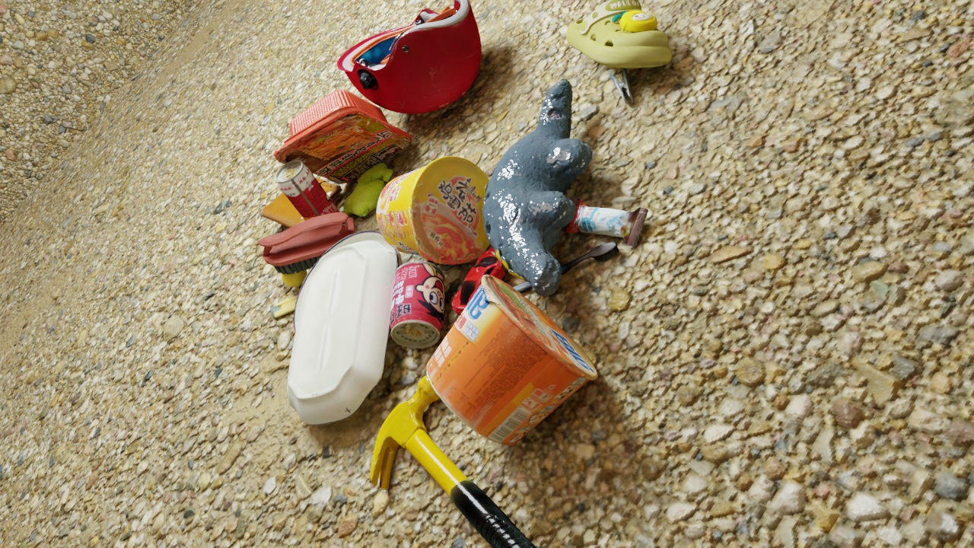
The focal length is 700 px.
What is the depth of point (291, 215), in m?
1.198
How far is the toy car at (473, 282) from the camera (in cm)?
85.7
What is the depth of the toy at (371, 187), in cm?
112.7
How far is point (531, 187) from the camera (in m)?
0.793
